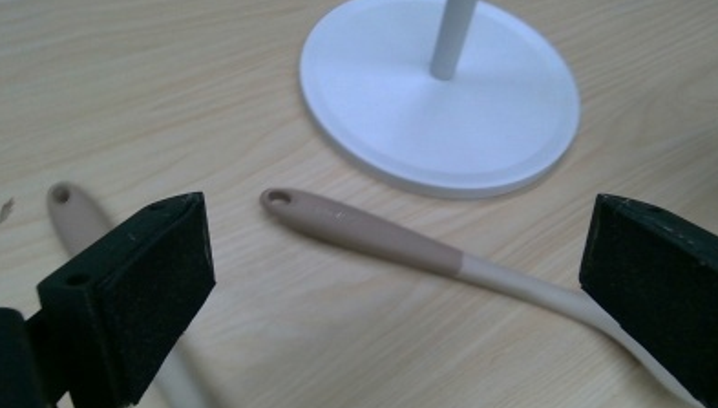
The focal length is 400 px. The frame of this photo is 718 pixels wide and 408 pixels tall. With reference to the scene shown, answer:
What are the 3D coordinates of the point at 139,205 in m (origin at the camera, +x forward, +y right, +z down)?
(0.234, -0.128, 0.001)

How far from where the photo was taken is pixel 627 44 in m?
0.35

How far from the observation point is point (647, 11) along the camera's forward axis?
38.5 cm

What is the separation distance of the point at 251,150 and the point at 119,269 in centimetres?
20.3

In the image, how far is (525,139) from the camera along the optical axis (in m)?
0.27

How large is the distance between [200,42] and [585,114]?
0.996ft

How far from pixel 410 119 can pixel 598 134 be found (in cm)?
14.6

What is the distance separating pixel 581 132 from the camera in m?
0.29

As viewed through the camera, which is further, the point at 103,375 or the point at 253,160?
the point at 253,160

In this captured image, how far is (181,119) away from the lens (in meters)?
0.27

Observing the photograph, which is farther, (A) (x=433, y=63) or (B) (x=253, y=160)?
(A) (x=433, y=63)

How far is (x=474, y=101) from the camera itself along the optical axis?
286 mm

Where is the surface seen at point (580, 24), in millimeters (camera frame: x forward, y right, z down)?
(364, 206, -167)

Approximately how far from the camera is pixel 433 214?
0.807ft

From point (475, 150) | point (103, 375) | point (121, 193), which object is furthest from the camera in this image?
point (475, 150)

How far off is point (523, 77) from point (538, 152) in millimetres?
74

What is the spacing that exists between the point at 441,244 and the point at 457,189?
42mm

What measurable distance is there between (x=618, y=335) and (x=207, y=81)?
307 mm

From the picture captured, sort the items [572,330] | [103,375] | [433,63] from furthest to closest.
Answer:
[433,63] → [572,330] → [103,375]

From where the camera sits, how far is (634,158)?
0.931 feet

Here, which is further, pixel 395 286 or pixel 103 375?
pixel 395 286

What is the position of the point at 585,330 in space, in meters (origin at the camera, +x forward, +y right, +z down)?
(0.216, 0.126, 0.070)

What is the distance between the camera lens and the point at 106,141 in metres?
0.26
